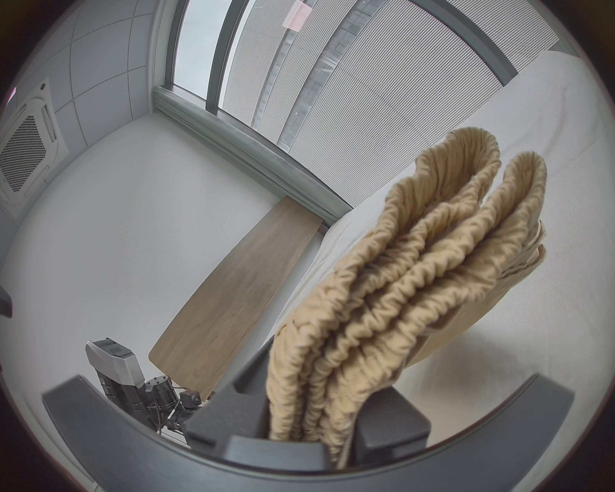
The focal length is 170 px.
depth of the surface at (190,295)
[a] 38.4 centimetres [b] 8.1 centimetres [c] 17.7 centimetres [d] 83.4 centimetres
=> [d]
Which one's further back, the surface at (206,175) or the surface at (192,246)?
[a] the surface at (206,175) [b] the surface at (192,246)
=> [a]
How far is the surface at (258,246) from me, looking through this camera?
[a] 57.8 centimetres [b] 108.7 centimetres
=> [b]
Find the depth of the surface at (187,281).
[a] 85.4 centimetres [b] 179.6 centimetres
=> [a]
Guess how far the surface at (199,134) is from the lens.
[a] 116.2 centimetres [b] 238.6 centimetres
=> [a]
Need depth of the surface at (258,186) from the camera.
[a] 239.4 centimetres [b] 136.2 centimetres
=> [b]
